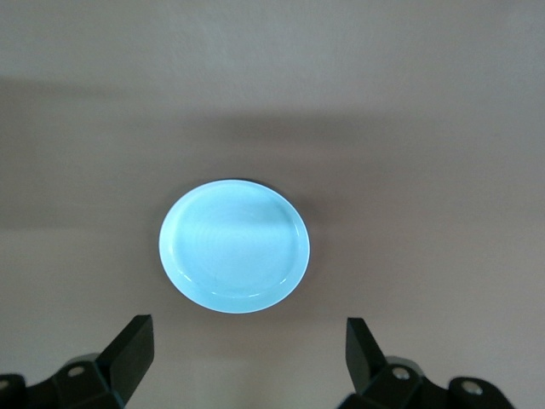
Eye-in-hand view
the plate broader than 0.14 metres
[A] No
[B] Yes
B
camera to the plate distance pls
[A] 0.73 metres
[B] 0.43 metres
B
